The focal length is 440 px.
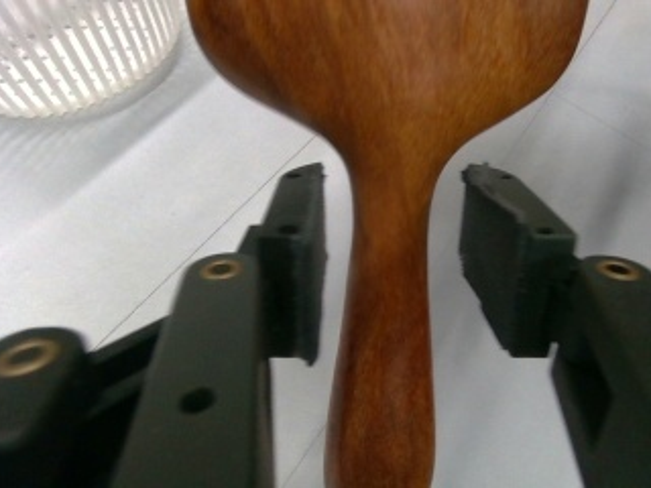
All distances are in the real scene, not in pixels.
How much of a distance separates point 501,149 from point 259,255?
0.206 metres

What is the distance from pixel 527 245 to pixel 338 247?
0.450ft

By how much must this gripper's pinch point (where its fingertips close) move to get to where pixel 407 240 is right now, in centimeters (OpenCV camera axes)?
(0.3, 0.4, -1.6)

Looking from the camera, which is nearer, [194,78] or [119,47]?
[119,47]

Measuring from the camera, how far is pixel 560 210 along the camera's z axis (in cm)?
23.2

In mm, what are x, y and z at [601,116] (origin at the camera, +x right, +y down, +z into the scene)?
(176, -82, 266)

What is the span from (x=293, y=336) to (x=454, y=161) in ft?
0.601

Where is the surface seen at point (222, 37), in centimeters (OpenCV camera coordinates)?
(-1.9, -3.9, 8.6)

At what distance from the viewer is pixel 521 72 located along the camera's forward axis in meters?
0.089

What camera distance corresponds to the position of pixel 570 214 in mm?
231

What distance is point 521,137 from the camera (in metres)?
0.254

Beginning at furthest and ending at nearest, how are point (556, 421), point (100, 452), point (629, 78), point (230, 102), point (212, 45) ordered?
point (629, 78) > point (230, 102) > point (556, 421) > point (212, 45) > point (100, 452)

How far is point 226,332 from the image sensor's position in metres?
0.067

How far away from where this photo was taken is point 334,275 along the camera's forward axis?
0.207 metres

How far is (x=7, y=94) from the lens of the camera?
0.215 metres

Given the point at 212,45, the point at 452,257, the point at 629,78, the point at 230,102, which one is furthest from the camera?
the point at 629,78

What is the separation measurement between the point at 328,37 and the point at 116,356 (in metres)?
0.067

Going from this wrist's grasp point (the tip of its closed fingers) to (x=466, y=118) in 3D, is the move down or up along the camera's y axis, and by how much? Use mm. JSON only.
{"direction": "up", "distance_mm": 22}

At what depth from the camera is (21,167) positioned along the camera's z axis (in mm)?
221

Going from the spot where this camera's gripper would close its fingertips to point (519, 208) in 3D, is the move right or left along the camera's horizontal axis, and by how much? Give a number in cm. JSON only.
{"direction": "right", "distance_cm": 2.6}

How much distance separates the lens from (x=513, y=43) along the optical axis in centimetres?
8.6

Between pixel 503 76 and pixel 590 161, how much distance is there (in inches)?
7.96

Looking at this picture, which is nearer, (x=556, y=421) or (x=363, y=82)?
(x=363, y=82)

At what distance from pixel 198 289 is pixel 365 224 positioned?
36 millimetres

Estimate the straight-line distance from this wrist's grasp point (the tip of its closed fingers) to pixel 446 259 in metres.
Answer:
0.117

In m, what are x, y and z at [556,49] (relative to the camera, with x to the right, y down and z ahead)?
(0.049, -0.042, 0.090)

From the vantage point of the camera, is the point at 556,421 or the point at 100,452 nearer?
the point at 100,452
